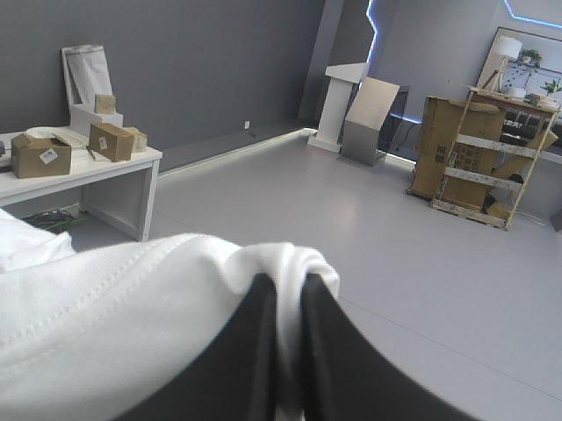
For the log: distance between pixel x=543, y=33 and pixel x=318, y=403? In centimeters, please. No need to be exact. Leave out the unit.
585
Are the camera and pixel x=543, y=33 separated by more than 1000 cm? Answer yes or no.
No
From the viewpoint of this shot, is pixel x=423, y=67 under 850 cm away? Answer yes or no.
Yes
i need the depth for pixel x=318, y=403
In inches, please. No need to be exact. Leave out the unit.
3
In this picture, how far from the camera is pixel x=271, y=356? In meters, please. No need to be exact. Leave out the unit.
0.09
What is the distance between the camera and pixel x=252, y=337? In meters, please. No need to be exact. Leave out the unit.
0.08
